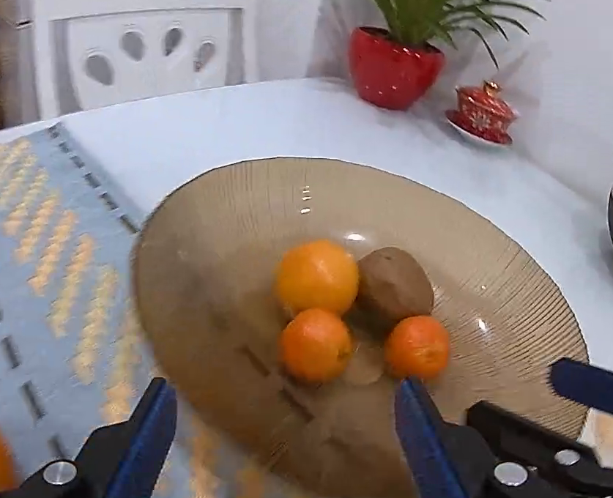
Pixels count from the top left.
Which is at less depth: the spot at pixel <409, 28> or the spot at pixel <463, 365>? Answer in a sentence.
Looking at the spot at pixel <409, 28> and the spot at pixel <463, 365>, what sits nearer the lens is the spot at pixel <463, 365>.
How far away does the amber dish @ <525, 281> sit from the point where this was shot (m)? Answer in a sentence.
Measured from the camera, the amber dish @ <525, 281> is 0.300 meters away.
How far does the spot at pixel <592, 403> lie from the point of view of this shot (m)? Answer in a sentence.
Looking through the camera, the spot at pixel <592, 403> is about 0.160 meters away.
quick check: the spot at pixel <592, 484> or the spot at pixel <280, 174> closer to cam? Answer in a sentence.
Between the spot at pixel <592, 484> and the spot at pixel <280, 174>, the one more in the foreground is the spot at pixel <592, 484>.
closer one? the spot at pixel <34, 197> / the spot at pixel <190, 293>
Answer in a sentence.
Comparing how far the spot at pixel <34, 197> and the spot at pixel <190, 293> are from the camera, the nearer is the spot at pixel <190, 293>.
